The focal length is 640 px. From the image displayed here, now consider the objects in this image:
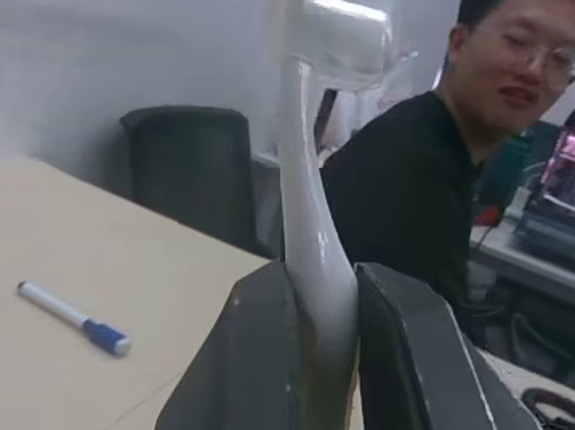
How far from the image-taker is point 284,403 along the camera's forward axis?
6.1 centimetres

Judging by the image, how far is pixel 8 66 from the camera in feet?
2.622

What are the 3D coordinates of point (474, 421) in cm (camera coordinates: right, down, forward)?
(1.9, 2.1, 6.2)

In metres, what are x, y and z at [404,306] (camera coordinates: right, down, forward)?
(0.014, 0.011, 0.078)

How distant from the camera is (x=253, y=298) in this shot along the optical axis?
78 millimetres

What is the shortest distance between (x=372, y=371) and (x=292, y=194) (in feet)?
0.124

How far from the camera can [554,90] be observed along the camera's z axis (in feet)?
2.744

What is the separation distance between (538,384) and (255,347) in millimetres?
714

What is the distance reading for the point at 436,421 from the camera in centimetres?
6.1

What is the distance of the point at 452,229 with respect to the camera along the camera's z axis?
84.4 centimetres

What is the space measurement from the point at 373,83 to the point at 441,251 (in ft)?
2.375

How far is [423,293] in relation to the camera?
84 mm

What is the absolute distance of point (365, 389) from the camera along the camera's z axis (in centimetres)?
8.0

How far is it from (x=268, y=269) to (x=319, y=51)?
0.059 meters

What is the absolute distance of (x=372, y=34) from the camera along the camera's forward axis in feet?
0.452

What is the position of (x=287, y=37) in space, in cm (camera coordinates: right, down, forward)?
(0.0, -3.6, 12.8)
